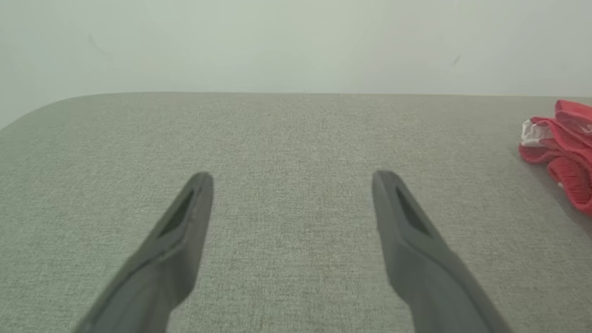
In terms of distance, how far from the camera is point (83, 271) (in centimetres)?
23.6

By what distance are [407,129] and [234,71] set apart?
1.194 feet

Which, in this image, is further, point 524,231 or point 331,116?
point 331,116

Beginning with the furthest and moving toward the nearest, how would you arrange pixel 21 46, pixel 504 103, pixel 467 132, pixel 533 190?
pixel 21 46
pixel 504 103
pixel 467 132
pixel 533 190

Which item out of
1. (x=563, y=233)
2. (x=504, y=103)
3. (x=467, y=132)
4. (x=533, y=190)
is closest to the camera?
(x=563, y=233)

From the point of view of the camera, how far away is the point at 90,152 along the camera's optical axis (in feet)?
1.167

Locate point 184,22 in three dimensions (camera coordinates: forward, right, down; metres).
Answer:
(0.613, -0.177, -0.229)

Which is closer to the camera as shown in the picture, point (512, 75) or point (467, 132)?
point (467, 132)

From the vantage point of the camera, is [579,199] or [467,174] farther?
[467,174]

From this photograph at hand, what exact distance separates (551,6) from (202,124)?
1.866 feet

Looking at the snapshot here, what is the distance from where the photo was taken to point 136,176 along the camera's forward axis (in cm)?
31.7

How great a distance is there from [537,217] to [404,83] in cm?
42.7

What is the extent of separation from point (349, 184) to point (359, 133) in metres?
0.087

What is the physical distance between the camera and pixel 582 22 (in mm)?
611

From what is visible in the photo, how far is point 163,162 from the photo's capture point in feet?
1.091

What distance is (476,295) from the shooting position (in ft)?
0.227

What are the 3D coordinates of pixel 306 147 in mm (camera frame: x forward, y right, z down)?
(348, 9, -17)

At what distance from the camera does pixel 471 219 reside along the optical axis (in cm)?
26.9

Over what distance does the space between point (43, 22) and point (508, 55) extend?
2.484 feet

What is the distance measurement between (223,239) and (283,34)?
45.0cm

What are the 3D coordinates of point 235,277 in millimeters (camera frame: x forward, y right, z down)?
(232, -36, 67)

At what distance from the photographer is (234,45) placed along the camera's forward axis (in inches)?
24.85

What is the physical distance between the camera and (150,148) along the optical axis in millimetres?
356
